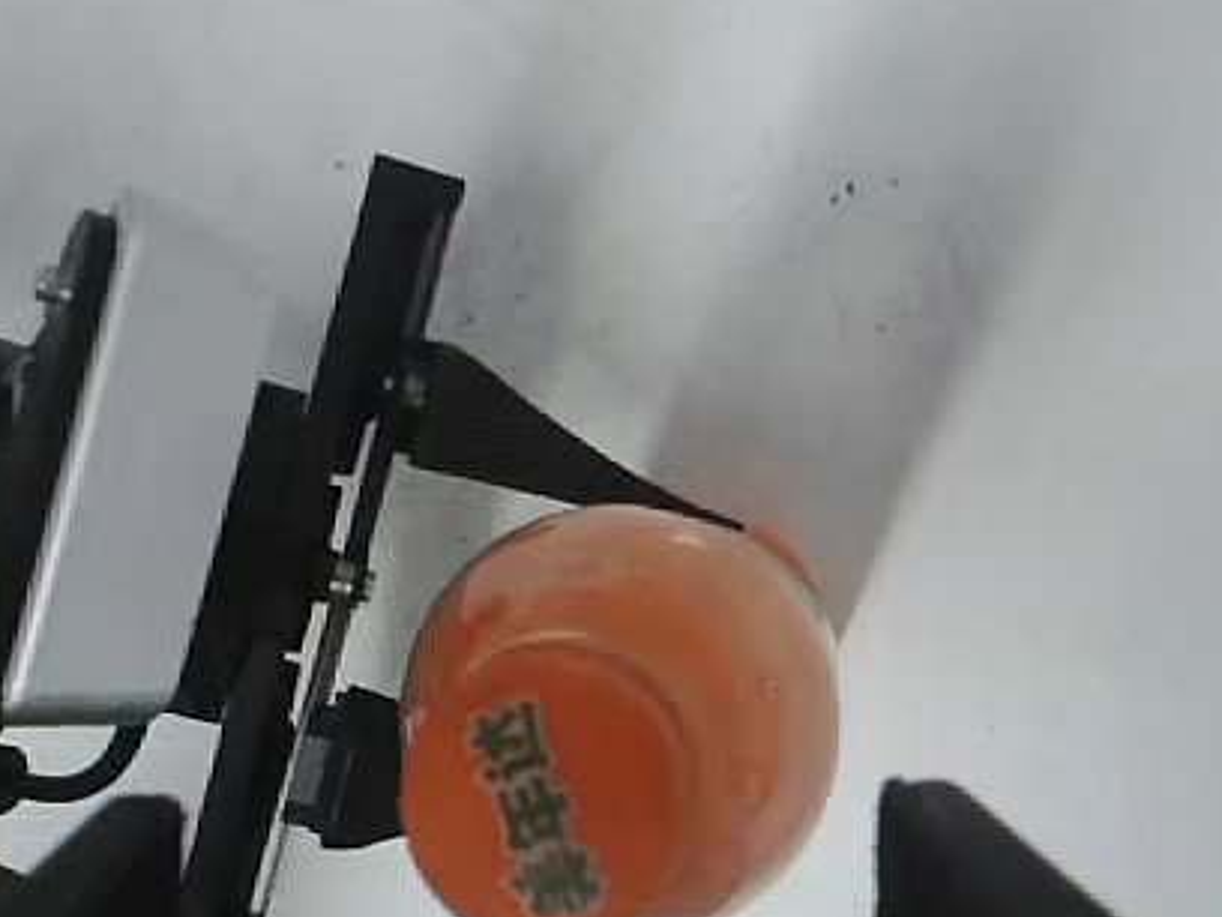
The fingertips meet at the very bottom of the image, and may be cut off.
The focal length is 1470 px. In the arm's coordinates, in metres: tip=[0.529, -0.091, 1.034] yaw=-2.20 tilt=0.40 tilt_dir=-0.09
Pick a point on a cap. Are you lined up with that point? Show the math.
Cap: at (558, 774)
Where the gripper would land: (578, 837)
Error right in the image ≈ -0.003 m
Error up in the image ≈ 0.005 m
Image right, in the arm's axes = (cos(yaw), sin(yaw)) = (cos(-2.20), sin(-2.20)) = (-0.589, -0.808)
Image up, in the arm's axes = (-sin(yaw), cos(yaw)) = (0.808, -0.589)
Move = error right × image right + error up × image up = -0.003 × (-0.589, -0.808) + 0.005 × (0.808, -0.589) = (0.006, -0.001) m
Target = tip + move = (0.529, -0.091) + (0.006, -0.001) = (0.535, -0.092) m
Length of the move = √(0.006² + (-0.001)²) = 0.006 m
Lined up (within 0.02 m)? 0.006 < 0.02, so yes
